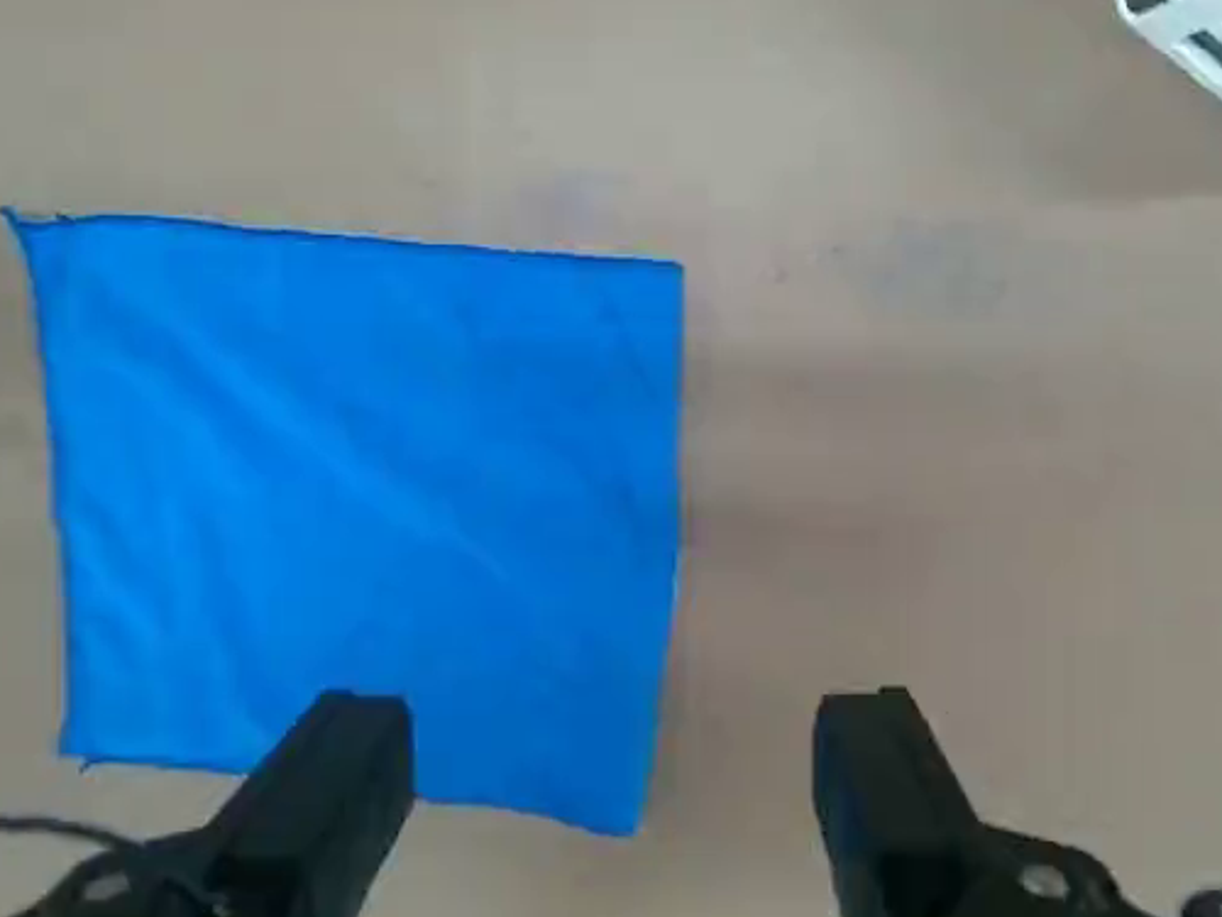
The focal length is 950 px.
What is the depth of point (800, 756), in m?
0.59
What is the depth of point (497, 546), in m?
0.56
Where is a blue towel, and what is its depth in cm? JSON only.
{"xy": [360, 463], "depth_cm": 55.7}
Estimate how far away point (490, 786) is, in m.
0.59
